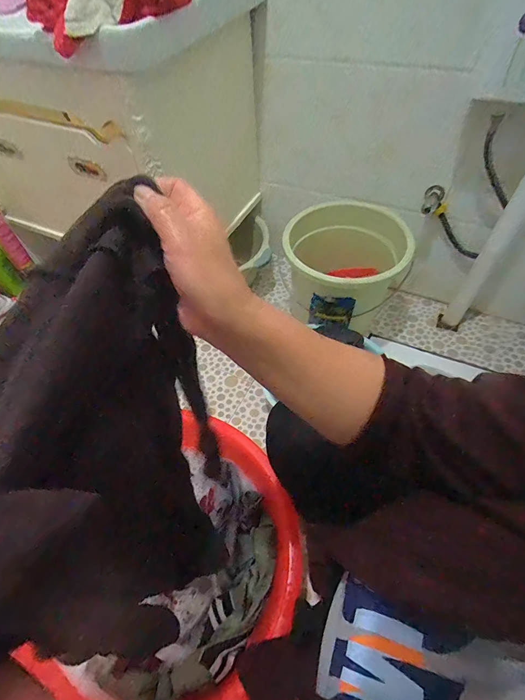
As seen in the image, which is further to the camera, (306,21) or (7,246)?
(7,246)

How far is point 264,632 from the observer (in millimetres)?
515

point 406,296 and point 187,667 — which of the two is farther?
point 406,296

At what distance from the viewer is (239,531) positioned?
0.651 meters

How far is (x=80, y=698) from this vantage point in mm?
432

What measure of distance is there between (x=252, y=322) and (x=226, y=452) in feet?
1.680

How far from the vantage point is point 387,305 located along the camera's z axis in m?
1.130

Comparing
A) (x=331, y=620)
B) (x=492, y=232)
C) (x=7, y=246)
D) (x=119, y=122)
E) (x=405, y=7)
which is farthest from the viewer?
(x=7, y=246)

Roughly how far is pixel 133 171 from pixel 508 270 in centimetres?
99.0

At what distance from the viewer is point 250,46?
3.001 ft

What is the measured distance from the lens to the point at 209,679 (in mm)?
487

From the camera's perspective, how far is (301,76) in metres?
1.026

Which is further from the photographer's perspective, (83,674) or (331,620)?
(83,674)

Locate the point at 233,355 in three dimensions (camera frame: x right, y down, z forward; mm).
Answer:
(-24, 9, 282)

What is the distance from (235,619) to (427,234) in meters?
1.039

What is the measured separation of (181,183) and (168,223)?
4.7 centimetres

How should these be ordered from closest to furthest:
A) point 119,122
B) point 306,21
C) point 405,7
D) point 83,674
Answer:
1. point 83,674
2. point 405,7
3. point 119,122
4. point 306,21

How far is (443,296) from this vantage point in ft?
3.683

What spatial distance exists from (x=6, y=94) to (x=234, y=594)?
3.764 ft

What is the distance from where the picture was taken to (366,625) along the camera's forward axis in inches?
8.39

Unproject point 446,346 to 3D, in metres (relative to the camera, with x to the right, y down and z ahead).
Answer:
(0.540, 0.006, 1.038)

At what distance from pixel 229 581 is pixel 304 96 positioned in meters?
1.246

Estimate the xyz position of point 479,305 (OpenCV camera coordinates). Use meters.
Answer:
(0.653, -0.117, 1.083)
